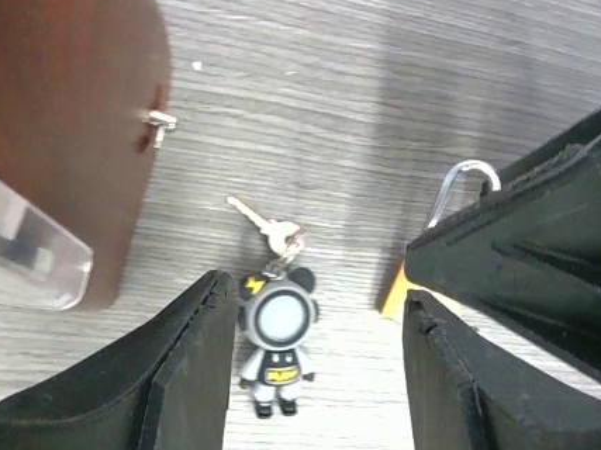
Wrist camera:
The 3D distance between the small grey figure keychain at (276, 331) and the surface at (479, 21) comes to 16.2 centimetres.
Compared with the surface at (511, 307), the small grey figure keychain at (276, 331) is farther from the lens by 4.6 centimetres.
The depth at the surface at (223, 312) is 12.8 centimetres.
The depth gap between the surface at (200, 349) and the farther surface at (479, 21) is 16.1 centimetres.
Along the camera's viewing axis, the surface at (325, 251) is 24.9 centimetres out.
